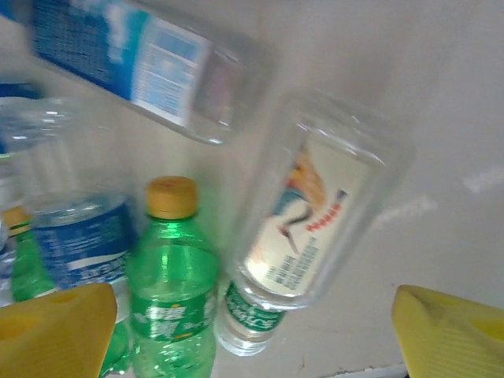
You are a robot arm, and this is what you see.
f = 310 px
The yellow cap located at 172,196 would linger in the frame longest under a pan in which direction, left or right?
Left.
Suppose the image is a map with north at the bottom. Is the green bottle located at 172,265 north of the yellow cap located at 172,196?
Yes.
